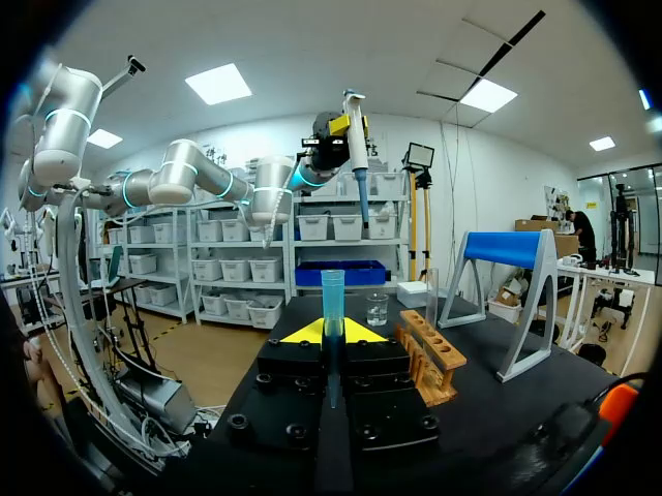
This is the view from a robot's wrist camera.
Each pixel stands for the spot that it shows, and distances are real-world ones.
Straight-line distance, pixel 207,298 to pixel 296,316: 1.96 m.
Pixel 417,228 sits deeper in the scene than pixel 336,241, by 0.53 m.
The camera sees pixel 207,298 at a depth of 2.09 m.
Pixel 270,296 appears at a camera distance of 2.27 m.
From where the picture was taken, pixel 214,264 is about 2.07 m away.
